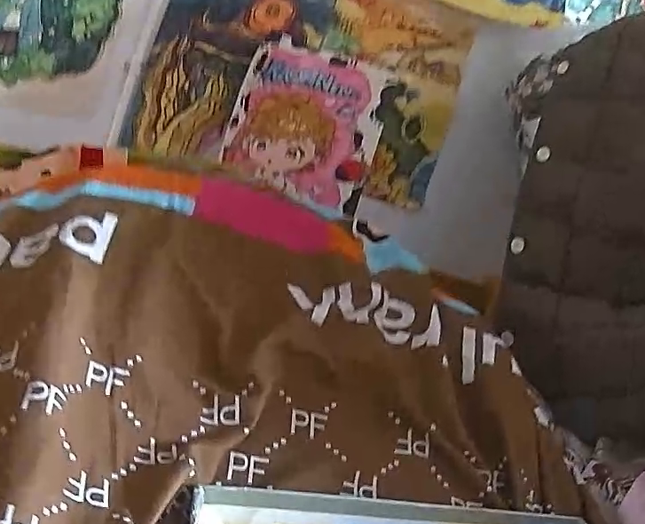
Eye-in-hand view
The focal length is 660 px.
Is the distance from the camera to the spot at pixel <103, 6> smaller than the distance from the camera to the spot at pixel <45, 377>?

no

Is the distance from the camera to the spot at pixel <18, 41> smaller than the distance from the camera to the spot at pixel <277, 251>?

no

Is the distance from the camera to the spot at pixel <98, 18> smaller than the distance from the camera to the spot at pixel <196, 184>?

no

